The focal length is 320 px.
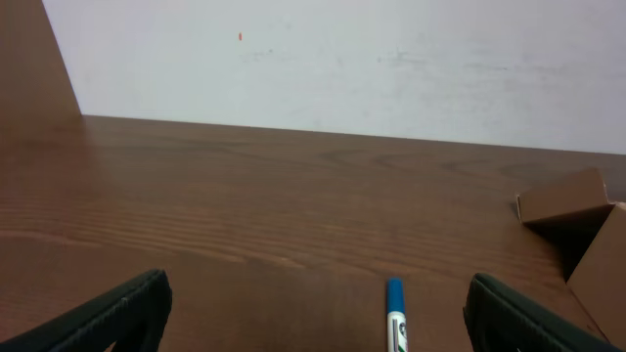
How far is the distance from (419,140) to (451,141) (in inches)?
2.39

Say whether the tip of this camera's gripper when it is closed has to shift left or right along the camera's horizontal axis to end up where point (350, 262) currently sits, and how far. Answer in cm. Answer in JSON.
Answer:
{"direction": "right", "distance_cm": 3.8}

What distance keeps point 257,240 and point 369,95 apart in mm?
352

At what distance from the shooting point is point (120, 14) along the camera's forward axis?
1.837ft

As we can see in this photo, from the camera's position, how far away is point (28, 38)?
1.829 feet

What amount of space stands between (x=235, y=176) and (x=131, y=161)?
0.180 metres

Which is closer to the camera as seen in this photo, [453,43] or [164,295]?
[164,295]

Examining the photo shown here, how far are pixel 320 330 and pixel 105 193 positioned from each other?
0.352 meters

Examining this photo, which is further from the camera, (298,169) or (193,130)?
(193,130)

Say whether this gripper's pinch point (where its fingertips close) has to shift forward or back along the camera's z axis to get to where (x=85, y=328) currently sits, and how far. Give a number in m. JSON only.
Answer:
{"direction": "back", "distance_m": 0.032}

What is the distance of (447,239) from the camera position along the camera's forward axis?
371 mm

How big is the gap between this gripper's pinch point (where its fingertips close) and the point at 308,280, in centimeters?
22.7

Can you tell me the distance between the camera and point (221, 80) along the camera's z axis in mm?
600

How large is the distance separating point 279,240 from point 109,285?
0.170 m

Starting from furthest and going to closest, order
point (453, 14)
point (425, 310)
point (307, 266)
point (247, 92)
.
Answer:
point (247, 92), point (453, 14), point (307, 266), point (425, 310)

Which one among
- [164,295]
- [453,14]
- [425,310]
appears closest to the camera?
[164,295]

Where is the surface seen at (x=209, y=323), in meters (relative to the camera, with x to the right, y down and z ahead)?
(-0.090, 0.124, 0.268)

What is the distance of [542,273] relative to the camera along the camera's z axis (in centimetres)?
32.9

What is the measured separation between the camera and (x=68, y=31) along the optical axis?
0.587 m

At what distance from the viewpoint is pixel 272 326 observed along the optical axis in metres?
0.268

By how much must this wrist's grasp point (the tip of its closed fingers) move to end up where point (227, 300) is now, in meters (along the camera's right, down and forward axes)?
(-0.079, 0.080, 0.194)

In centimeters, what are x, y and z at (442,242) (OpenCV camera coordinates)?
(14.7, 7.7, 36.6)

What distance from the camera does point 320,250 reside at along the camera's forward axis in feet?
1.141

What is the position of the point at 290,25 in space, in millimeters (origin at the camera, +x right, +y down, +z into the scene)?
(-41, -255, 536)

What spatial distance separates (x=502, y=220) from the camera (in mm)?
406

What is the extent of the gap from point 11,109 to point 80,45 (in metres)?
0.164

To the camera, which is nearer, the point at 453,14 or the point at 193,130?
the point at 453,14
